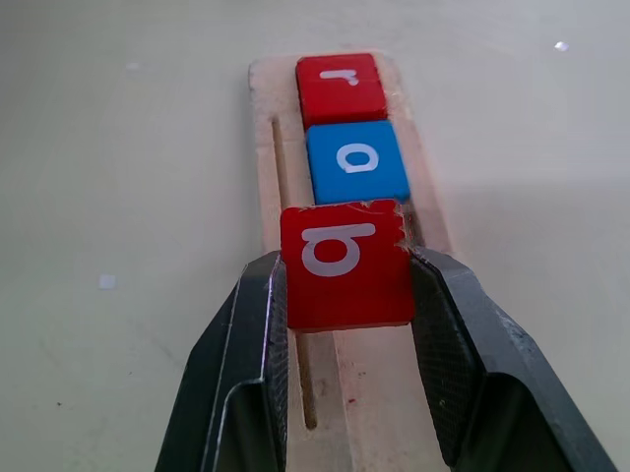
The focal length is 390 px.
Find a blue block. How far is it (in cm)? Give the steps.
Location: (355, 161)
Edge pixels: (310, 167), (400, 160)
Apparent size = √((400 − 310)² + (167 − 160)²) = 90 px
True size ≈ 3.2 cm
Depth = focal length × true size / apparent size = 390 × 3.2 / 90 = 13.9 cm
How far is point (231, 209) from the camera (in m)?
0.137
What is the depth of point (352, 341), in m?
0.115
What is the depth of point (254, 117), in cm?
15.1
